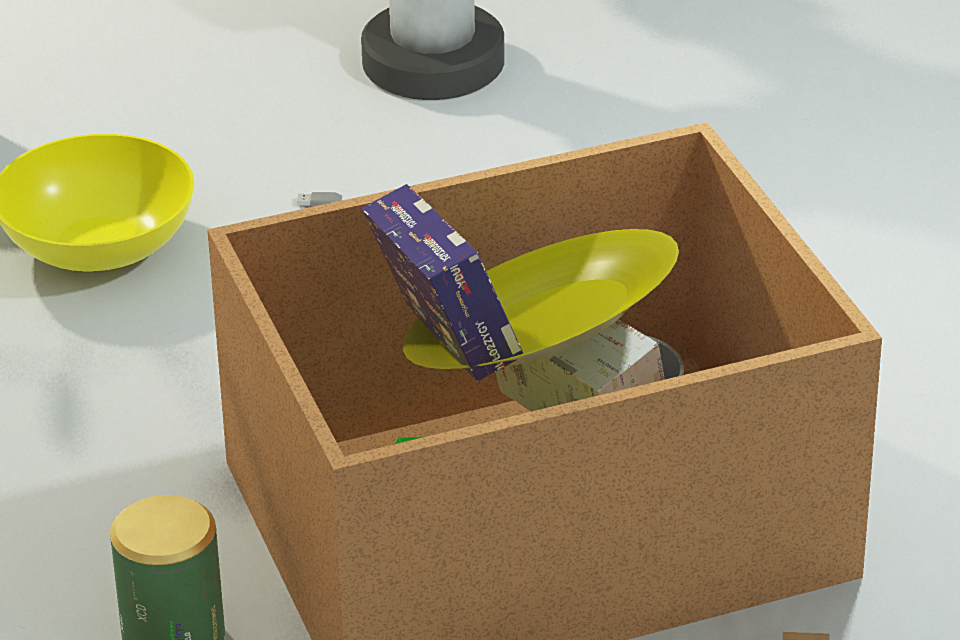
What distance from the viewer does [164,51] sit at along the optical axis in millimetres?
2829

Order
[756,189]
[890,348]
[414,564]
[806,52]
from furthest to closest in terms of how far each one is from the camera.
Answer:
[806,52], [890,348], [756,189], [414,564]

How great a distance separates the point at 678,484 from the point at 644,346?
128 mm

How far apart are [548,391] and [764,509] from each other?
0.189m

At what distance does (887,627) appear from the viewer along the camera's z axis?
216.4 cm

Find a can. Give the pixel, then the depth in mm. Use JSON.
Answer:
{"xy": [167, 570], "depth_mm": 2074}

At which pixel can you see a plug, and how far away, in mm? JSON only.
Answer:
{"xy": [318, 198], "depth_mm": 2609}

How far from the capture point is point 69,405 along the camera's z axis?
7.840ft

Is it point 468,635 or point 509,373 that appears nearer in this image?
point 468,635

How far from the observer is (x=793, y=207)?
102.44 inches

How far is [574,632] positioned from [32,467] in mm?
470

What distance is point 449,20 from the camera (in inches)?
107.68

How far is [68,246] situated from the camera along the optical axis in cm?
247.2

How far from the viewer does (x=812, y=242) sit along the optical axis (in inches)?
100.73

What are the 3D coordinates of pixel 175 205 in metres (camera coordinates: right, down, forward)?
(-0.262, -0.098, 2.575)

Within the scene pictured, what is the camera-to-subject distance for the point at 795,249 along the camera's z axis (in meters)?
2.166

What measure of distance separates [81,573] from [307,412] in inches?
11.82

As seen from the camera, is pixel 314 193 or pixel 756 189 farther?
pixel 314 193

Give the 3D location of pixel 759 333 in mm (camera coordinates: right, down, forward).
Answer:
(212, 10, 2270)
